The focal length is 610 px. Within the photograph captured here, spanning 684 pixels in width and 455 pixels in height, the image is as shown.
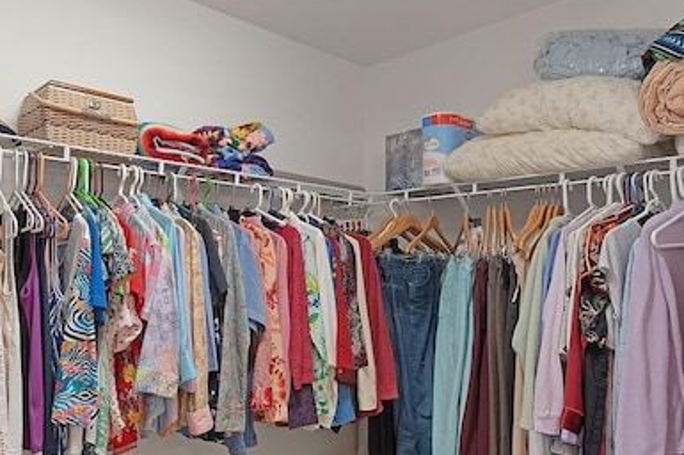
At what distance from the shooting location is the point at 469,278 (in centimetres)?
224

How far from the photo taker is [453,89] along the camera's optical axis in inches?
114

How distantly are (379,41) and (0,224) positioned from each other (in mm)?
1987

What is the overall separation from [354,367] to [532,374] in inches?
22.2

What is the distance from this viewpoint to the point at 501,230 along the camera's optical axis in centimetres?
235

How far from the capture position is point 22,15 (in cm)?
197

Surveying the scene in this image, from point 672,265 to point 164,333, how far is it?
4.58 ft

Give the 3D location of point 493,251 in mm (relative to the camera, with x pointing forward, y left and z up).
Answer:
(2353, -554, -97)

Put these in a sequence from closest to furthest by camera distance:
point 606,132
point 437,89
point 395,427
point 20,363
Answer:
point 20,363
point 606,132
point 395,427
point 437,89

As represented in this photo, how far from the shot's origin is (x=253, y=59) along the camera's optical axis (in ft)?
8.90

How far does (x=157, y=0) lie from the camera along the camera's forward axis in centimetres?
237

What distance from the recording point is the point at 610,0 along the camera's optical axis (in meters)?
2.49

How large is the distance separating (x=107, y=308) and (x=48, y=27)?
108 centimetres

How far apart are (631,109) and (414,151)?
2.95 feet

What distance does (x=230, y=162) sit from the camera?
85.2 inches

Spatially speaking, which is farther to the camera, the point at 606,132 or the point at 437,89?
the point at 437,89

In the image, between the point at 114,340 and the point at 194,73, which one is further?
the point at 194,73

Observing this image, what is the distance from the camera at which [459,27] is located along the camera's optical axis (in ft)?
9.27

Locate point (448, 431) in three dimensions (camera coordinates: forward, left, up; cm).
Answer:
(222, -39, -75)

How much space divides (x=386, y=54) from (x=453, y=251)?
111cm

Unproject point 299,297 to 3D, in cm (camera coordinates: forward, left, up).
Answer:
(199, 14, -23)

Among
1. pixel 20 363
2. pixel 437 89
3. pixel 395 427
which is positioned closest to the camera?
pixel 20 363

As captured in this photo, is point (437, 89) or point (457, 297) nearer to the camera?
point (457, 297)
